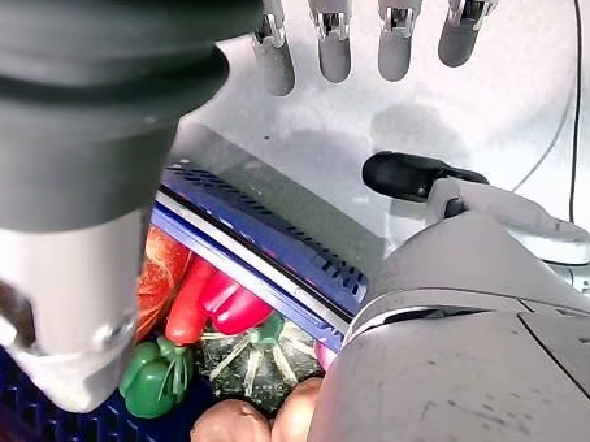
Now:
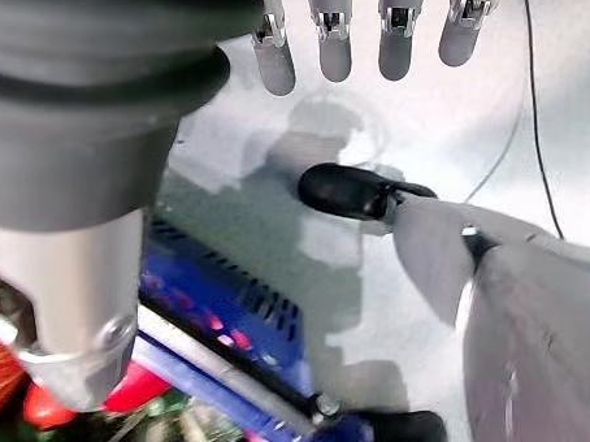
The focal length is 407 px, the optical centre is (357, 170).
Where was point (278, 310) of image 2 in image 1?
[345, 273]
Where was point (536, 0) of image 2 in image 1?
out of view
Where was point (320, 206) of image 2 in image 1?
[381, 189]
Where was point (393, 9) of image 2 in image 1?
on the gripper
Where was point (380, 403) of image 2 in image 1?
hidden
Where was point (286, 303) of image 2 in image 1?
[353, 269]
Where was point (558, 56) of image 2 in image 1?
out of view
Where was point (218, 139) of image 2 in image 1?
[297, 135]
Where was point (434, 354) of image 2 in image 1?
hidden
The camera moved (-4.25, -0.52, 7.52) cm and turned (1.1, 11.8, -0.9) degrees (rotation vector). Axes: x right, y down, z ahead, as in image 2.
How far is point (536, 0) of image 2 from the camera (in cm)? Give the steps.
In image 1: out of view, so can't triangulate
Depth by eye ≈ 56.2 cm
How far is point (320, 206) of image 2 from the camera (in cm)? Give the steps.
In image 1: (381, 189)
Lens distortion: small
With the camera's turn undone = (381, 189) rotated by (-1.1, -11.8, 0.9) degrees = (296, 197)
Parallax in x = 296 - 320 = -24 px
Pixels from centre = 296 - 357 = -61 px
Depth = (focal length · move right - pixels from centre · move ahead) / parallax = (407 · (-4.25) - (-61) · 7.52) / (-24) = (-1729.75 - (-458.72)) / (-24) = -1271.03 / (-24) = 53.0 cm
